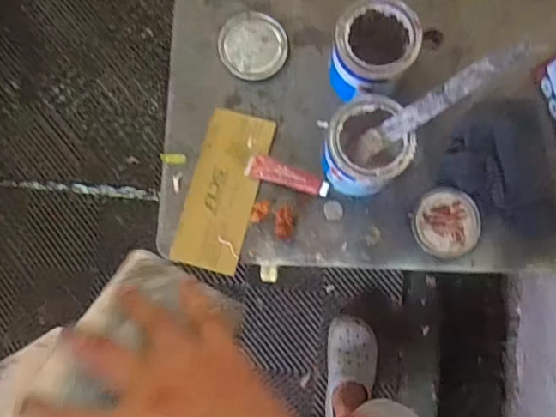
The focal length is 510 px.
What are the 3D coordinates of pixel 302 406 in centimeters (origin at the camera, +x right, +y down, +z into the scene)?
(6.2, 50.3, 130.7)

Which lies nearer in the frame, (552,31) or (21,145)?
(552,31)

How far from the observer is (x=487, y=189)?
71.9cm

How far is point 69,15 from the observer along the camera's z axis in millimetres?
1471

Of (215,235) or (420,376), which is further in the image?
(420,376)

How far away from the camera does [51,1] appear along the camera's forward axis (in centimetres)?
147.7

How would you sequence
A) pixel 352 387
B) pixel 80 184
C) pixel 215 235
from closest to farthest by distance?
pixel 215 235 < pixel 352 387 < pixel 80 184

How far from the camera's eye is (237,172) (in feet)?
2.43

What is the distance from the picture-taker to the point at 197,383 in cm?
26.5

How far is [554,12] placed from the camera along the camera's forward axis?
75.7 cm

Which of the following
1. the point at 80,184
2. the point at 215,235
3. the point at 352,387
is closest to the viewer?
the point at 215,235

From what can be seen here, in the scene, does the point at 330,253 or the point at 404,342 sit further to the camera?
the point at 404,342

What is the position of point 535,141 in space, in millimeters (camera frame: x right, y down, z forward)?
(372, -97, 743)

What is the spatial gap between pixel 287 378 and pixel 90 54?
1043mm

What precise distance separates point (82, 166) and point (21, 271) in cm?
33.5

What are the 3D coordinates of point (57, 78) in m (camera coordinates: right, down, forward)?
(-0.619, -0.364, 1.438)

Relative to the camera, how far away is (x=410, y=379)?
1.30 m

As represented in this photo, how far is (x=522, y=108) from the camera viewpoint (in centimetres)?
74.6

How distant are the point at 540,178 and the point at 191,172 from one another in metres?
0.50

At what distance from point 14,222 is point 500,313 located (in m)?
1.39

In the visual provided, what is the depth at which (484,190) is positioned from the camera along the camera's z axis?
0.72m

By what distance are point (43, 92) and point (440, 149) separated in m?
1.16

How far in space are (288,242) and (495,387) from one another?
104.3 cm
